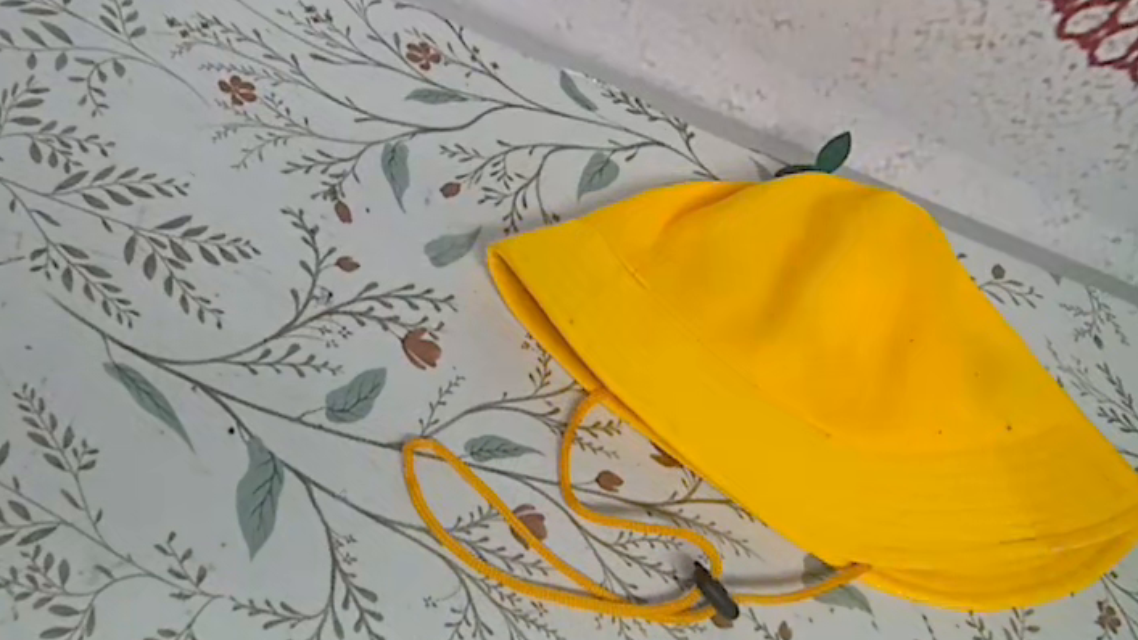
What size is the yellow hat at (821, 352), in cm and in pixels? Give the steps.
Actual size ≈ 26.1 cm
Edge pixels: (625, 201), (1108, 572)
Apparent size = √((1108 − 625)² + (572 − 201)²) = 609 px
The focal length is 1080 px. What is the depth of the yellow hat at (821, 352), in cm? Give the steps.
Depth = focal length × actual size ÷ apparent size = 1080 × 26.1 ÷ 609 = 46.3 cm
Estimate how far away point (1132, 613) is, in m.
0.47
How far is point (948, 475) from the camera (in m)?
0.45
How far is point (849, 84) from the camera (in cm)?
54.9
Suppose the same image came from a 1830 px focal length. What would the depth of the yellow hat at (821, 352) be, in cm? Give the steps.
Depth = focal length × actual size ÷ apparent size = 1830 × 26.1 ÷ 609 = 78.4 cm
